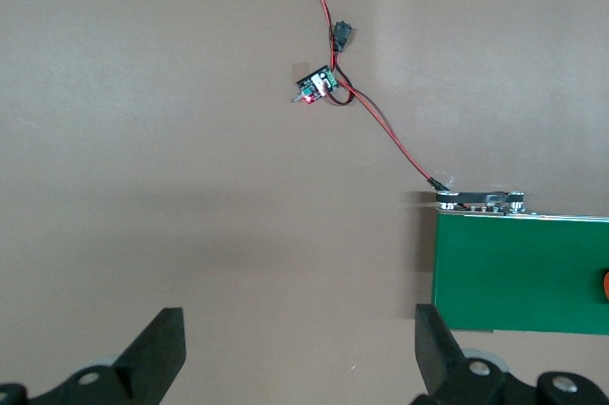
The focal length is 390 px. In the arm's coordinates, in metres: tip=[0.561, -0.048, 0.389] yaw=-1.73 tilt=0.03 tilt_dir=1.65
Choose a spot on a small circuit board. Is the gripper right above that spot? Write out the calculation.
Small circuit board: at (320, 82)
Spot straight below the gripper: (327, 184)
Offset right in the picture ≈ -0.008 m
Offset up in the picture ≈ 0.143 m
Picture right, in the arm's axes = (cos(yaw), sin(yaw)) = (cos(-1.73), sin(-1.73)) = (-0.159, -0.987)
Picture up, in the arm's axes = (-sin(yaw), cos(yaw)) = (0.987, -0.159)
Move = offset right × picture right + offset up × picture up = -0.008 × (-0.159, -0.987) + 0.143 × (0.987, -0.159) = (0.142, -0.015) m
New position = tip + move = (0.561, -0.048) + (0.142, -0.015) = (0.703, -0.063) m
Length of the move = √(0.142² + (-0.015)²) = 0.143 m
Lined up (within 0.02 m)? 0.143 ≥ 0.02, so no
